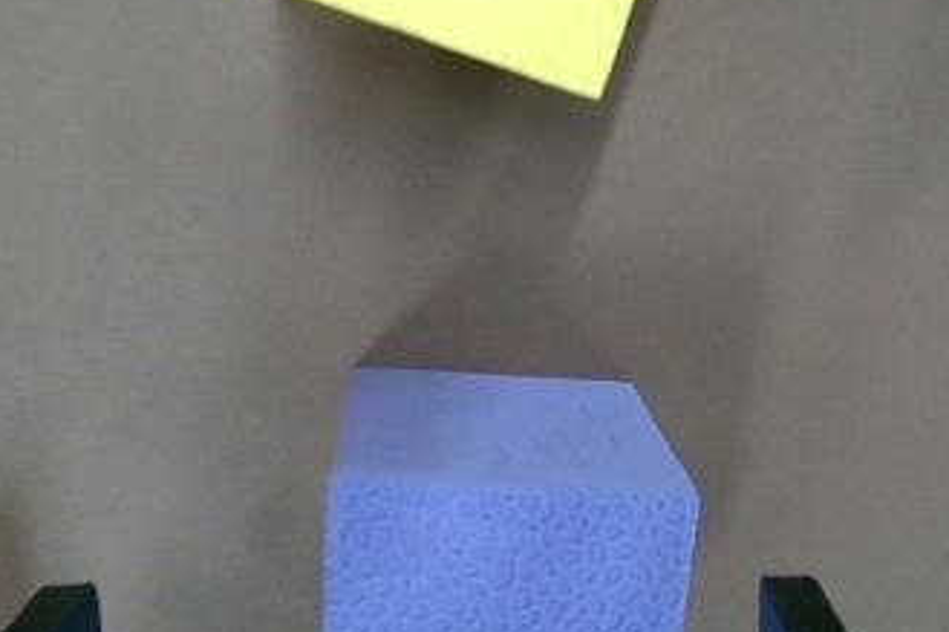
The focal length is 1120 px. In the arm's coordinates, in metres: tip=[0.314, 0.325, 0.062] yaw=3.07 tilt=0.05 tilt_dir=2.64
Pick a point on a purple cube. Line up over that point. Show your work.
Purple cube: at (500, 595)
Going straight down, the gripper lands at: (432, 574)
Gap right in the picture ≈ 0.010 m
Gap up in the picture ≈ -0.003 m
Picture right, in the arm's axes = (cos(yaw), sin(yaw)) = (cos(3.07), sin(3.07)) = (-0.997, 0.072)
Picture up, in the arm's axes = (-sin(yaw), cos(yaw)) = (-0.072, -0.997)
Move = gap right · picture right + gap up · picture up = 0.010 · (-0.997, 0.072) + (-0.003) · (-0.072, -0.997) = (-0.010, 0.004) m
New position = tip + move = (0.314, 0.325) + (-0.010, 0.004) = (0.304, 0.329) m
Distance to move = √((-0.010)² + 0.004²) = 0.011 m
Lined up to begin with (within 0.02 m)? 0.011 < 0.02, so yes
